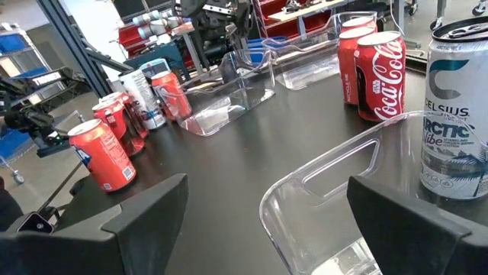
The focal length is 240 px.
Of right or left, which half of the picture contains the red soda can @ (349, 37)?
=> right
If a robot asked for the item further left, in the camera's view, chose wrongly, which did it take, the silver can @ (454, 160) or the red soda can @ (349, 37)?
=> the silver can
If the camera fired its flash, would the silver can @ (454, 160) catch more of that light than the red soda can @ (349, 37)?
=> yes
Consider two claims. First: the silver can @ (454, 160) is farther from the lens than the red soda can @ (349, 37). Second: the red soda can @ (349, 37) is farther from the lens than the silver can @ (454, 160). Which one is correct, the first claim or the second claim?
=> the second claim
